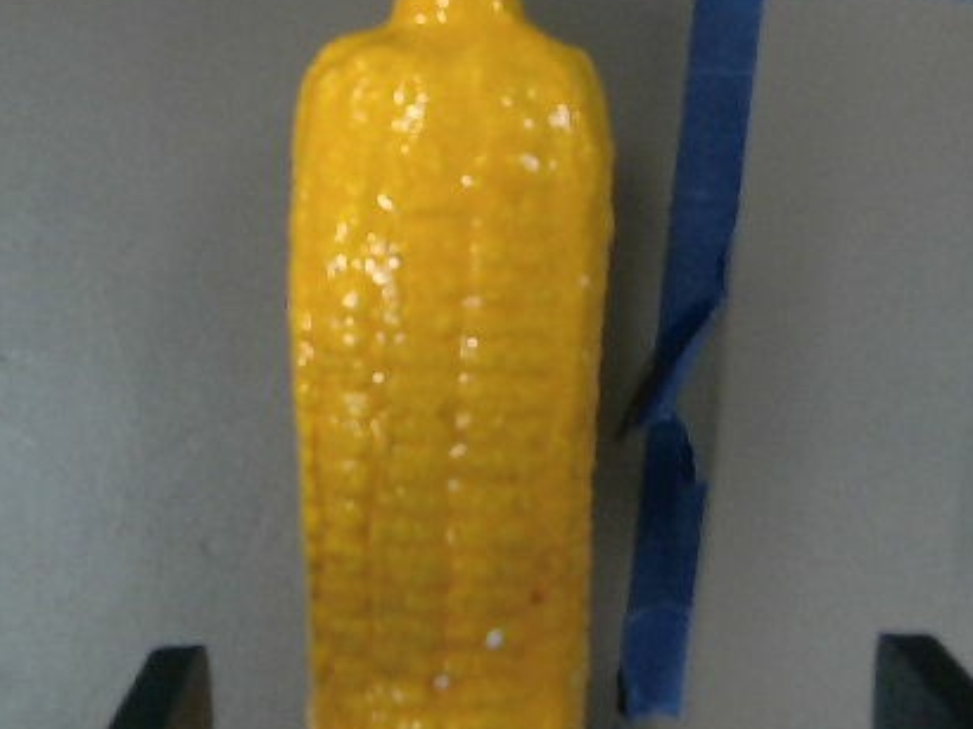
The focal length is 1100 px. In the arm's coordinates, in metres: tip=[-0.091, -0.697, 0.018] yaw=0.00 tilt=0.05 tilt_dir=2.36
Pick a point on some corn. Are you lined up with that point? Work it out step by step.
Corn: at (452, 212)
Spot straight below the gripper: (537, 675)
Gap right in the image ~ -0.010 m
Gap up in the image ~ 0.068 m
Image right, in the arm's axes = (cos(yaw), sin(yaw)) = (cos(0.00), sin(0.00)) = (1.000, 0.000)
Image up, in the arm's axes = (-sin(yaw), cos(yaw)) = (0.000, 1.000)
Move = gap right * image right + gap up * image up = -0.010 * (1.000, 0.000) + 0.068 * (0.000, 1.000) = (-0.010, 0.068) m
Target = tip + move = (-0.091, -0.697) + (-0.010, 0.068) = (-0.101, -0.629) m
Distance to move = sqrt((-0.010)**2 + 0.068**2) = 0.069 m
Lined up (within 0.02 m)? 0.069 >= 0.02, so no
